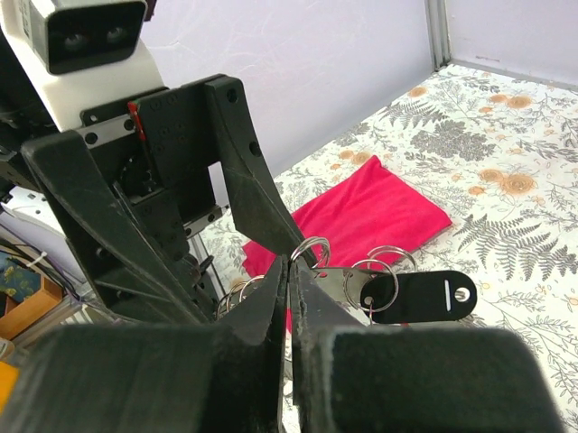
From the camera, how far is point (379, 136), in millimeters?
Point (379, 136) appears at a camera distance of 735 millimeters.
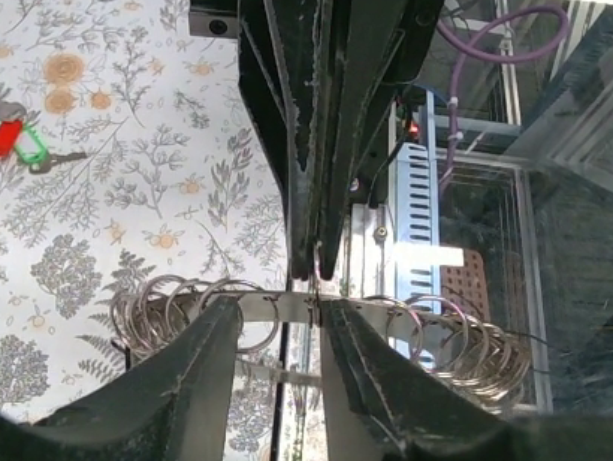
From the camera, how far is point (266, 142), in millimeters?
Point (266, 142) appears at a camera distance of 179 millimeters.
